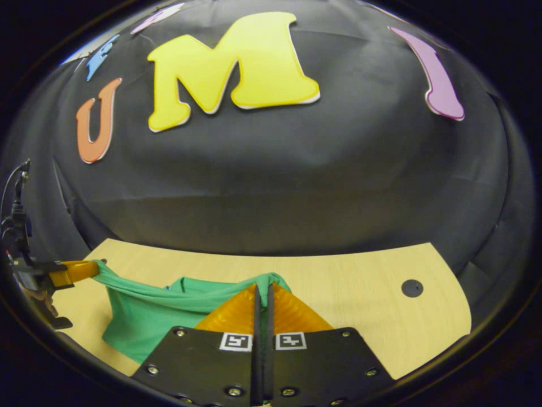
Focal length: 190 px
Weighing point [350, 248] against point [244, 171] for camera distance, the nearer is point [244, 171].
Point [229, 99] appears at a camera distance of 263 millimetres.
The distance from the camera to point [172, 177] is 343 millimetres.
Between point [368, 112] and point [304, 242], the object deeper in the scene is point [304, 242].
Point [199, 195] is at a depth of 355 millimetres.
